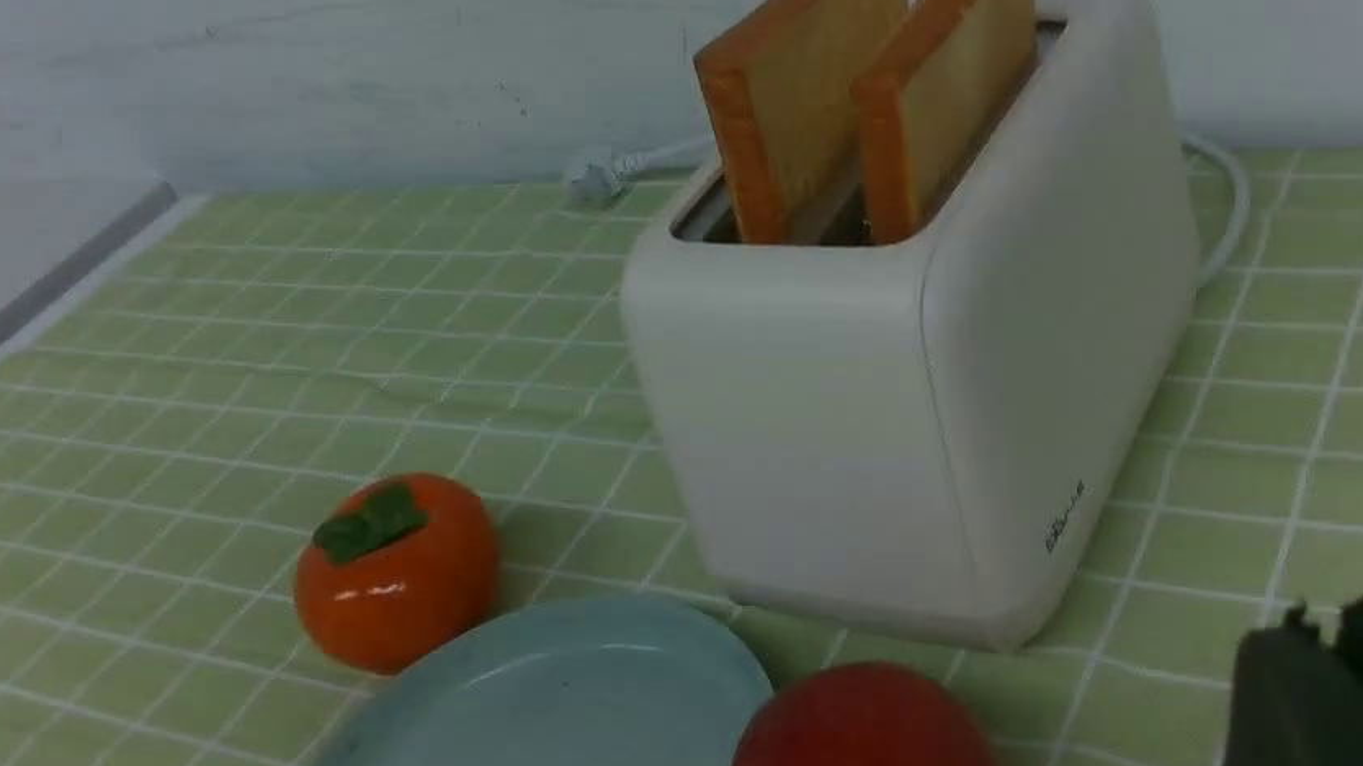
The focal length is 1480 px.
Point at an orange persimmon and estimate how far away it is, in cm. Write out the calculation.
Pixel: (399, 559)
Opposite edges: (304, 626), (488, 514)
Apparent size = √((488 - 304)² + (626 - 514)²) = 215 px
True size ≈ 8.3 cm
Distance from the camera = focal length × true size / apparent size = 1480 × 8.3 / 215 = 57.1 cm
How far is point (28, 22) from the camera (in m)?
1.208
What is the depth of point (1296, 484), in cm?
57.5
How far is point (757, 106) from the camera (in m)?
0.452
